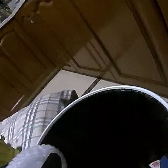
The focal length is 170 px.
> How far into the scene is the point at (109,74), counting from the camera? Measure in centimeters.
It's 94.4cm away.
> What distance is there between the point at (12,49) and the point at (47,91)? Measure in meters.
Around 0.482m, point to point.
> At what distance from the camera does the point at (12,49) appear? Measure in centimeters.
135.8cm from the camera.
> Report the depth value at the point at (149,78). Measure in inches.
Depth: 27.0in.
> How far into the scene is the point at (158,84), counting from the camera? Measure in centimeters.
Its depth is about 66.3cm.
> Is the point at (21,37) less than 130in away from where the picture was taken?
Yes
